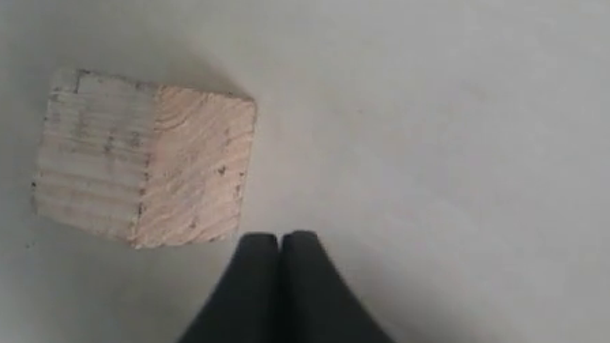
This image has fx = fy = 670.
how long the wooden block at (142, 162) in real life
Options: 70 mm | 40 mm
70 mm
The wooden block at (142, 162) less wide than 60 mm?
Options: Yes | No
Yes
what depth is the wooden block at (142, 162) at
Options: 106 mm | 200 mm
200 mm
